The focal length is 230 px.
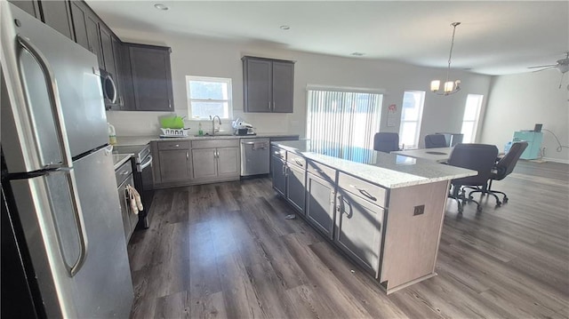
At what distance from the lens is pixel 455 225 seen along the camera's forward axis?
9.02ft

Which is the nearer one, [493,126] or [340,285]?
[340,285]

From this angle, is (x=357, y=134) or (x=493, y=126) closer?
(x=357, y=134)

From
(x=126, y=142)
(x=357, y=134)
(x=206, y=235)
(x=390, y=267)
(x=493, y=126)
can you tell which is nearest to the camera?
(x=390, y=267)

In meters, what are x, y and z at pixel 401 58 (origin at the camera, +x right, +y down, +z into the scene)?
(2.73, -2.36, 5.29)

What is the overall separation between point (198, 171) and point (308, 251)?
2574 mm

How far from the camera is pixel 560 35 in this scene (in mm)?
3559

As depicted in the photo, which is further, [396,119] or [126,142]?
[396,119]

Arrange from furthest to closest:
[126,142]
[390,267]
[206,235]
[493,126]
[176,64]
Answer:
[493,126]
[176,64]
[126,142]
[206,235]
[390,267]

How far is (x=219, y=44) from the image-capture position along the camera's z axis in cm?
421

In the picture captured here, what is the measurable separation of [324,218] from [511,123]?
8773mm

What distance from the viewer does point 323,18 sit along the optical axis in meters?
3.06

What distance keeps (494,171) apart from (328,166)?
3.36 meters

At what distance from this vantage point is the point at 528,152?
6.60m

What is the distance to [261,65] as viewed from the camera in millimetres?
4285

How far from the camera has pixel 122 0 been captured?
2.61 meters

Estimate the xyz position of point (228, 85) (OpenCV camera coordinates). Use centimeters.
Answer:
(-110, -144, 443)

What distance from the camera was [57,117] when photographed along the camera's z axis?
0.77 metres

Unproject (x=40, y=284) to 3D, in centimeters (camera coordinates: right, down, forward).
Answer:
(-82, 42, 76)

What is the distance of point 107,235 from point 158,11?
9.75 feet

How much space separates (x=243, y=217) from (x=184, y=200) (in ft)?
3.62

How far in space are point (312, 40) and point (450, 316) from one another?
4.10 metres

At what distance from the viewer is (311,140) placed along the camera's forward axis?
139 inches
